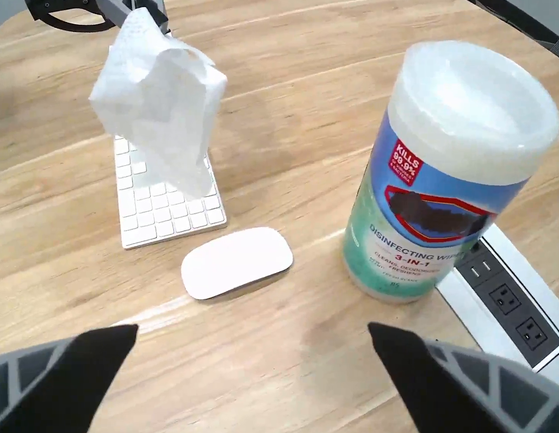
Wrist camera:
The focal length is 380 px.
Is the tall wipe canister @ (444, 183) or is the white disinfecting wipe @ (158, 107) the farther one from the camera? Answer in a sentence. Seen from the camera, of the tall wipe canister @ (444, 183) and the white disinfecting wipe @ (158, 107) the further one is the white disinfecting wipe.
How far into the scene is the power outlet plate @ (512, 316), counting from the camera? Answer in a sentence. The power outlet plate @ (512, 316) is at a depth of 37.1 centimetres.
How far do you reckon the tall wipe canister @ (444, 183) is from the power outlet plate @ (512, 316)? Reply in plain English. Straight-line distance, the tall wipe canister @ (444, 183) to the power outlet plate @ (512, 316): 23.2 centimetres.
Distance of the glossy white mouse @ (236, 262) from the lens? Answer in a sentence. The range from the camera to the glossy white mouse @ (236, 262) is 36.9 centimetres.
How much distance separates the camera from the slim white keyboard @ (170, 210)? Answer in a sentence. In camera coordinates, the slim white keyboard @ (170, 210) has a depth of 41.2 centimetres.
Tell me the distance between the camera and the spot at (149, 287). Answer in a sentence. Judging by eye, the spot at (149, 287) is 36.5 centimetres from the camera.
